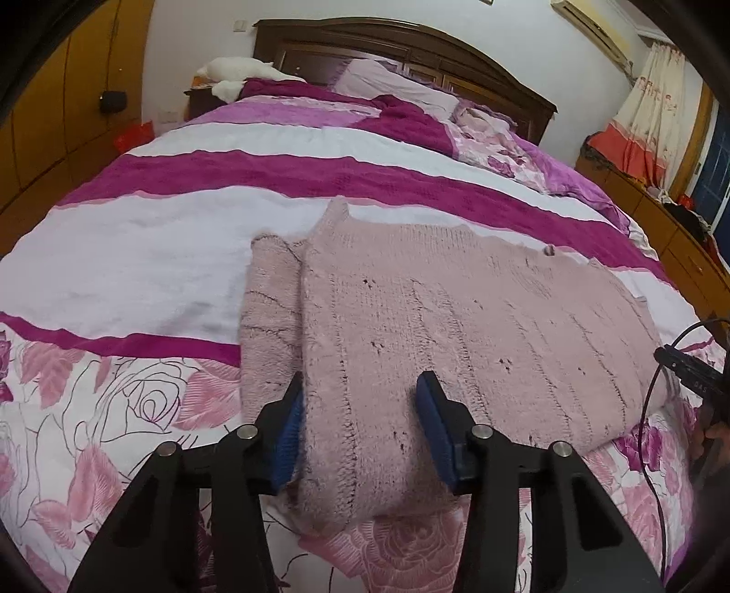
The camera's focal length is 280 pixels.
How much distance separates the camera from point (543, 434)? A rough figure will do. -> around 13cm
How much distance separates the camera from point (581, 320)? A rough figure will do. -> around 23cm
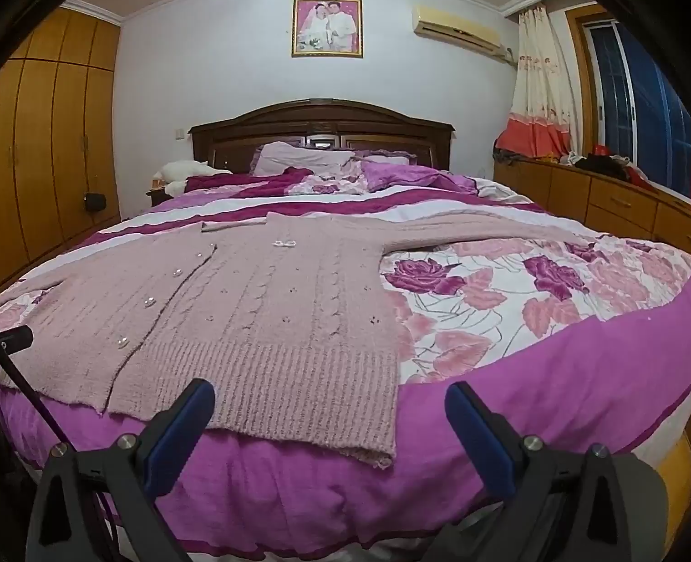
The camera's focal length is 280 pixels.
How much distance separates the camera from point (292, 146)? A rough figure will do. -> around 185cm
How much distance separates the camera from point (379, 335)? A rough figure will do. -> around 21cm
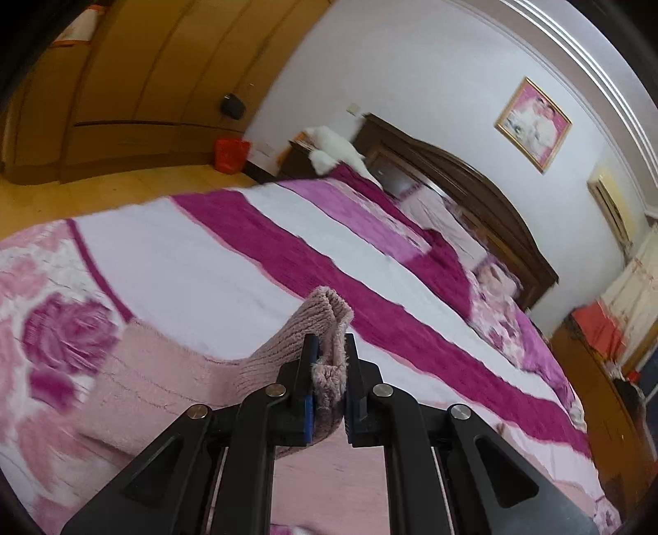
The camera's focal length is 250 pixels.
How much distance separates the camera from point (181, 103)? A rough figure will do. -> around 111cm
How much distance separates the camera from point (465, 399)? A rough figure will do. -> around 37cm
